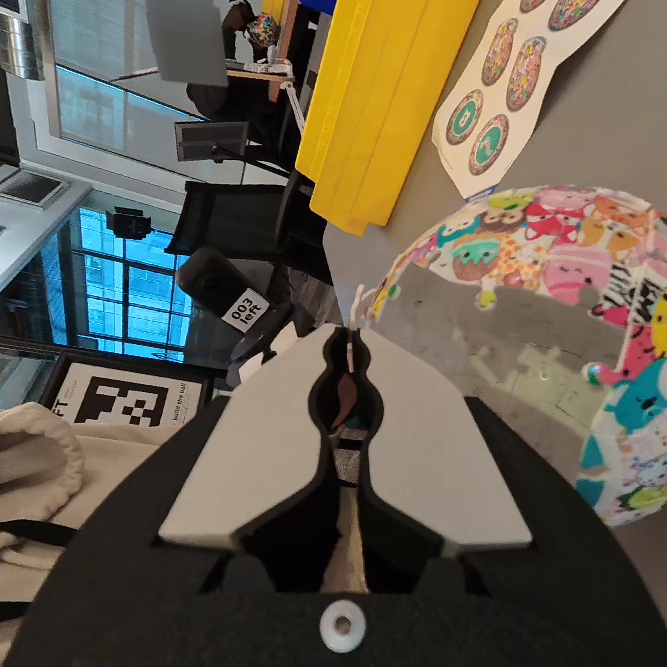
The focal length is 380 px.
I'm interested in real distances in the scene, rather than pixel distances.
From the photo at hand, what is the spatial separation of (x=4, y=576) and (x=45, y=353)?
1.594 meters

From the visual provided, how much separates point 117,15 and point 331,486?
573.7 cm

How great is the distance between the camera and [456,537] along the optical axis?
2.36 inches

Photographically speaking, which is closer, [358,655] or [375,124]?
[358,655]

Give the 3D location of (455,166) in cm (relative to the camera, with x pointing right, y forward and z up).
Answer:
(11.4, 36.1, 15.2)

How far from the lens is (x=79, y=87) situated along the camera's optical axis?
4606mm

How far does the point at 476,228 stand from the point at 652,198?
13.4 centimetres

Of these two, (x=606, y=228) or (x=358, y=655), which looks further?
(x=606, y=228)

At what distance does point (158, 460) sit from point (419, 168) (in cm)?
43.7

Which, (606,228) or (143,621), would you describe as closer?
(143,621)

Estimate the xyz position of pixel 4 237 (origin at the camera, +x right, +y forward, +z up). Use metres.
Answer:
(-2.923, 3.597, 0.831)

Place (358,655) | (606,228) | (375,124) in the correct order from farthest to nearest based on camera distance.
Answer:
(375,124)
(606,228)
(358,655)

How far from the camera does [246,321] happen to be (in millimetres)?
368

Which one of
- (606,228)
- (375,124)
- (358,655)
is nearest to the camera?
(358,655)

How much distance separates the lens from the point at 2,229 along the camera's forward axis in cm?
365.9

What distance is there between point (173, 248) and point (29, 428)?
3.511 ft

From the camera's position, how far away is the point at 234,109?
193.7 cm

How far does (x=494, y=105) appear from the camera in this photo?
32.6 centimetres

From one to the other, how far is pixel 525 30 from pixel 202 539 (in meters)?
0.386

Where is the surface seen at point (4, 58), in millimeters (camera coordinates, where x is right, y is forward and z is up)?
(-2913, 3732, 2420)

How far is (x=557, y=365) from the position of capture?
0.308ft

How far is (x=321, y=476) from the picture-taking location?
7.1 centimetres

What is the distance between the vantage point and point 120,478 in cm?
37.2
